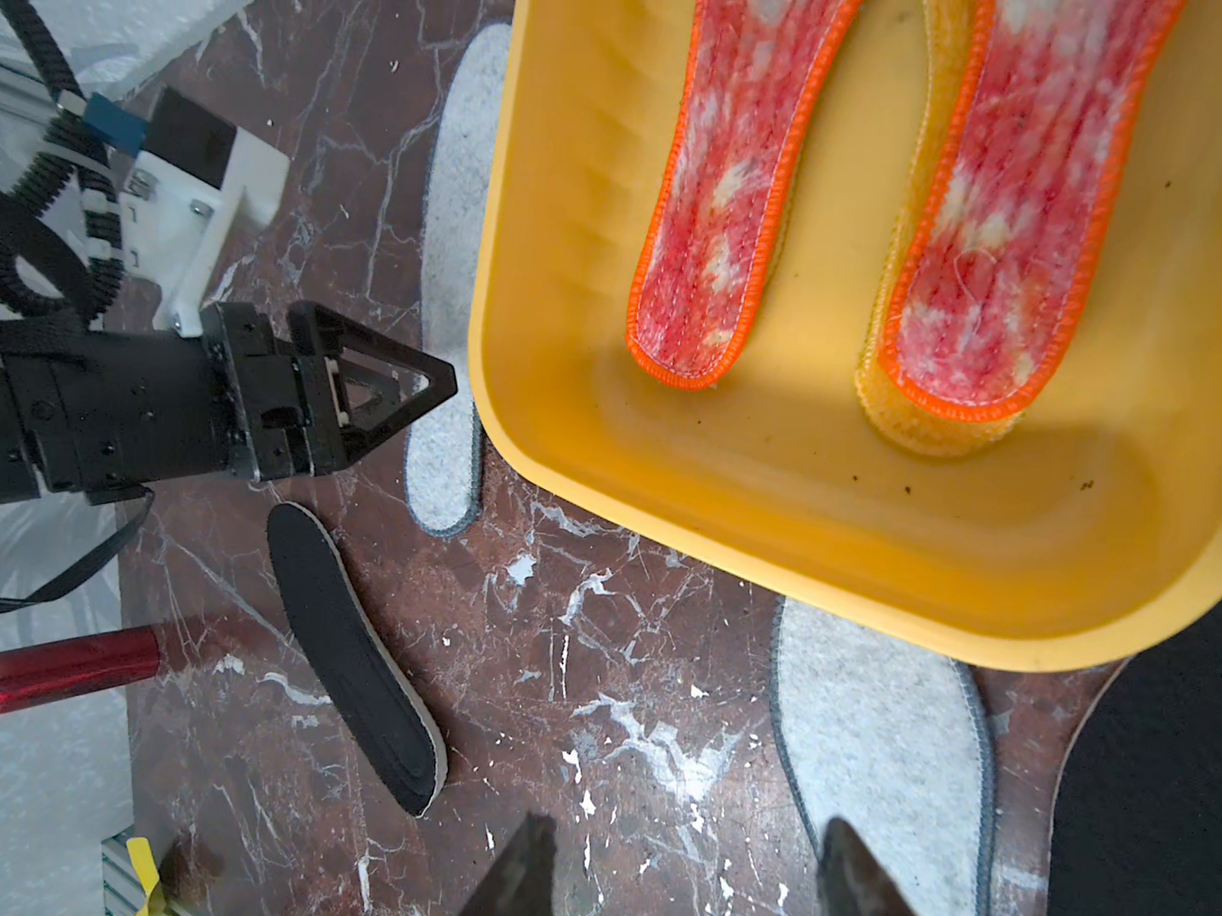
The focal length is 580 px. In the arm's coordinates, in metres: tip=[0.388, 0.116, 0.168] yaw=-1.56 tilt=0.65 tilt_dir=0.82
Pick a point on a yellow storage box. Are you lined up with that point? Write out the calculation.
Yellow storage box: pixel (854, 609)
Spot straight below the gripper: (866, 640)
Gap right in the image ≈ 0.009 m (as if seen from straight overhead; perspective puts the point's pixel left of the landing spot)
Gap up in the image ≈ 0.023 m
Image right, in the arm's axes = (cos(yaw), sin(yaw)) = (cos(-1.56), sin(-1.56)) = (0.011, -1.000)
Image up, in the arm's axes = (-sin(yaw), cos(yaw)) = (1.000, 0.011)
Move = gap right · image right + gap up · image up = 0.009 · (0.011, -1.000) + 0.023 · (1.000, 0.011) = (0.023, -0.009) m
Goal = tip + move = (0.388, 0.116) + (0.023, -0.009) = (0.411, 0.107) m
Length of the move = √(0.023² + (-0.009)²) = 0.025 m
Lined up (within 0.02 m)? 0.025 ≥ 0.02, so no
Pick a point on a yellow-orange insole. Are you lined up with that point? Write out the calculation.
Yellow-orange insole: pixel (933, 432)
Spot straight below the gripper: (866, 640)
Gap right in the image ≈ 0.024 m
Gap up in the image ≈ 0.075 m
Image right, in the arm's axes = (cos(yaw), sin(yaw)) = (cos(-1.56), sin(-1.56)) = (0.011, -1.000)
Image up, in the arm's axes = (-sin(yaw), cos(yaw)) = (1.000, 0.011)
Move = gap right · image right + gap up · image up = 0.024 · (0.011, -1.000) + 0.075 · (1.000, 0.011) = (0.075, -0.023) m
Goal = tip + move = (0.388, 0.116) + (0.075, -0.023) = (0.463, 0.093) m
Length of the move = √(0.075² + (-0.023)²) = 0.078 m
Lined up (within 0.02 m)? 0.078 ≥ 0.02, so no
